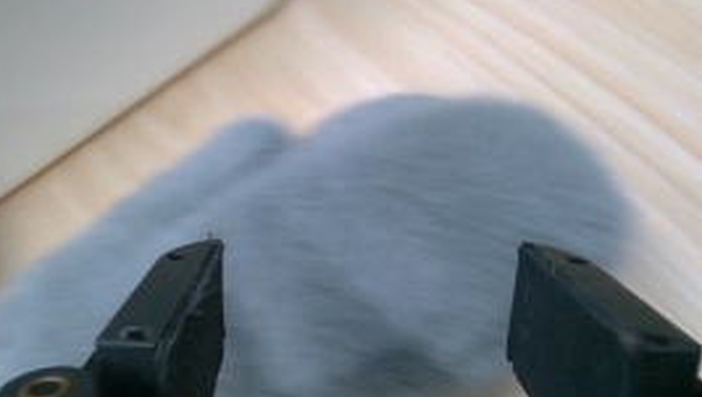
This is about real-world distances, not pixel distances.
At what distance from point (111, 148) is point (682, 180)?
0.715 ft

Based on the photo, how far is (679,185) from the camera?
0.201 m

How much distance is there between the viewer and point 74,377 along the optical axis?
63 millimetres

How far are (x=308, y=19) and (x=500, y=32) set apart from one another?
0.083 metres

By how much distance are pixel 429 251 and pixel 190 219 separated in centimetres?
7.4

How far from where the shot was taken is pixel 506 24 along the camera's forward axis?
9.64 inches

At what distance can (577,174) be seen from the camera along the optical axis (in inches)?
6.65

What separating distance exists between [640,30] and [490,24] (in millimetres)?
57

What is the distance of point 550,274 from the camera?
0.302 ft

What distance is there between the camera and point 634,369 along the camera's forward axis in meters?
0.070

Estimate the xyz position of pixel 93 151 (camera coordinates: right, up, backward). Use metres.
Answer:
(-0.111, 0.020, -0.240)

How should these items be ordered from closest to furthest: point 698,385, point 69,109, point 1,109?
point 698,385 → point 1,109 → point 69,109

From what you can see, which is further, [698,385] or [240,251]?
[240,251]

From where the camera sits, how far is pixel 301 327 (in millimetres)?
158

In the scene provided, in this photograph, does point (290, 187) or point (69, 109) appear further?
point (69, 109)

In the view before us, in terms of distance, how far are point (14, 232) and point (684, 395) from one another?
236 millimetres

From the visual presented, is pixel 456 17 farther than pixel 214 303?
Yes

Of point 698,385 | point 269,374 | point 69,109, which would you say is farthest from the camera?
point 69,109

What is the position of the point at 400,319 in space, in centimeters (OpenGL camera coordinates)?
(1.3, -3.3, -15.3)

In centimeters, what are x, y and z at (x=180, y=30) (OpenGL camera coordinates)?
(-6.9, 6.7, -22.9)

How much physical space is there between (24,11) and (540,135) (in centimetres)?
16.2

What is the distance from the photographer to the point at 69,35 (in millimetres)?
194

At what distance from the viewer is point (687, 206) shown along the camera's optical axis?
0.197 m
